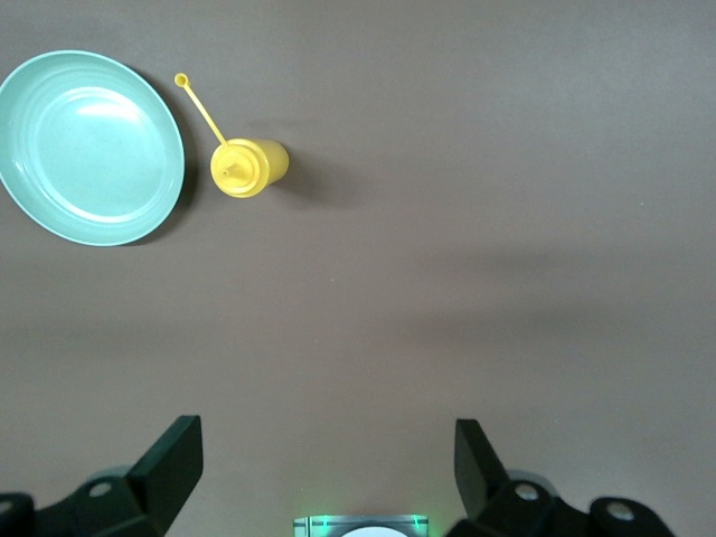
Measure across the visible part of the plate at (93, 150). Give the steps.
Actual span: about 19.7 cm
Opposite edges: (92, 53), (92, 244)
Span in the image = 244 - 53 = 191 px
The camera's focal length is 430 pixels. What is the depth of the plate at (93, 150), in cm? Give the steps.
Depth = focal length * actual span / span in the image = 430 * 19.7 / 191 = 44.4 cm
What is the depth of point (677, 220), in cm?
51.5
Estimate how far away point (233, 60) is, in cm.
45.4
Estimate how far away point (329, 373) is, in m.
0.560
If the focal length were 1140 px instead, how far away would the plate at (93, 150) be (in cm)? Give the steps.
Depth = focal length * actual span / span in the image = 1140 * 19.7 / 191 = 117.6 cm
